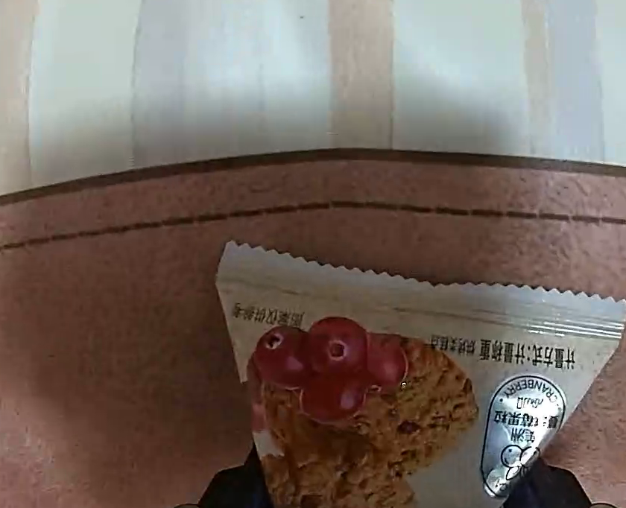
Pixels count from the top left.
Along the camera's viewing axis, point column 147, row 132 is 86 mm out.
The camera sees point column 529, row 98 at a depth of 74 mm.
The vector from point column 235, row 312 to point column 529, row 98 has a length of 67 mm.
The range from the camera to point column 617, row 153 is 73 mm.
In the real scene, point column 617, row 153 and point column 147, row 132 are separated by 92 mm, point to point.
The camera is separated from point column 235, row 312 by 85 mm.
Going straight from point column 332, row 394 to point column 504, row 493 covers 41 mm.
